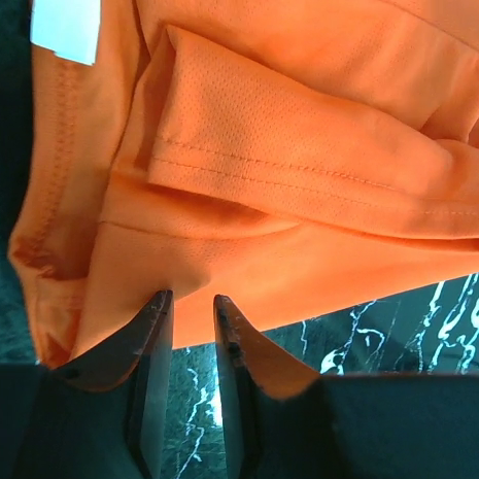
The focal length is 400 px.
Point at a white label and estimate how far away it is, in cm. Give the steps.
Pixel: (65, 28)
Edges: (30, 32), (98, 32)
Size in the image = 98 - 30 = 68 px
Actual size ≈ 1.9 cm
Distance = focal length * actual size / size in the image = 400 * 1.9 / 68 = 11.2 cm
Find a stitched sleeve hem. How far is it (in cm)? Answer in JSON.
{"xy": [320, 180], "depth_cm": 14.7}
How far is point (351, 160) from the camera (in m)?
0.149
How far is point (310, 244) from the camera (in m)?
0.179
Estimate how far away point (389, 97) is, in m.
0.173
